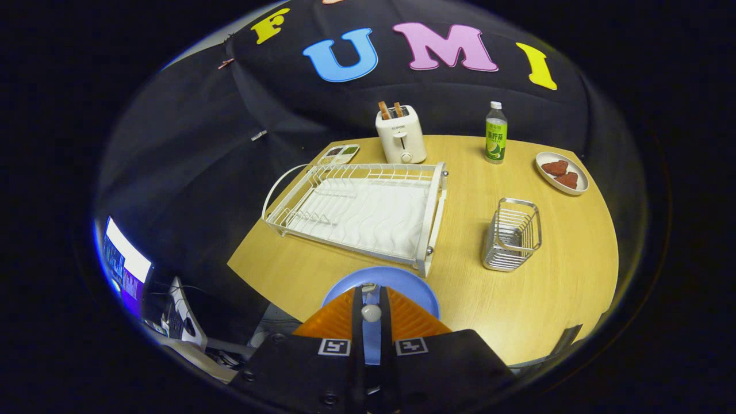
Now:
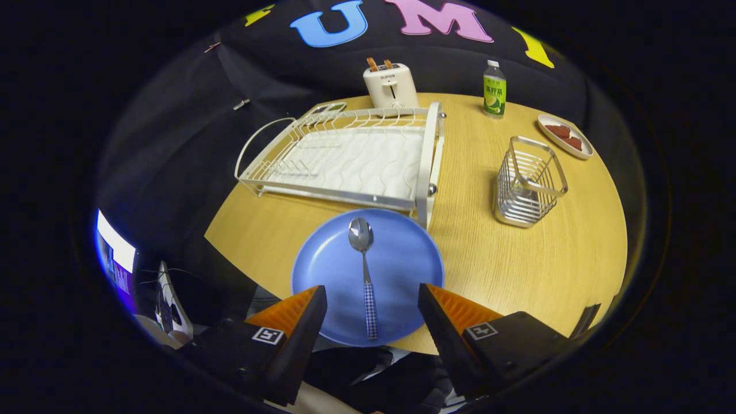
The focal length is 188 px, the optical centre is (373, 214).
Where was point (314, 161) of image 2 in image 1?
[332, 211]
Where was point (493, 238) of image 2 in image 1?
[479, 280]
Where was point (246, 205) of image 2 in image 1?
[270, 243]
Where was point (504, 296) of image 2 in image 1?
[485, 324]
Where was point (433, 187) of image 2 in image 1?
[431, 249]
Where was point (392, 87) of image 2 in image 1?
[402, 139]
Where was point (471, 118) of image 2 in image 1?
[472, 165]
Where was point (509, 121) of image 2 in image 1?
[508, 164]
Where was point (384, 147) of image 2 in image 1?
[394, 200]
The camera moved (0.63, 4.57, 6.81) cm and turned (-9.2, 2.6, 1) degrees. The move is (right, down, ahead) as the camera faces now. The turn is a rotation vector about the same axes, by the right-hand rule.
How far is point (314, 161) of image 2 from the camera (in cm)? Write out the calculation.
Same point in image 1: (332, 211)
Lens distortion: too large to triangulate
Depth ≈ 38.6 cm
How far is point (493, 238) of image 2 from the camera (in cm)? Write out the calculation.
Same point in image 1: (479, 280)
Lens distortion: too large to triangulate
Depth ≈ 20.7 cm
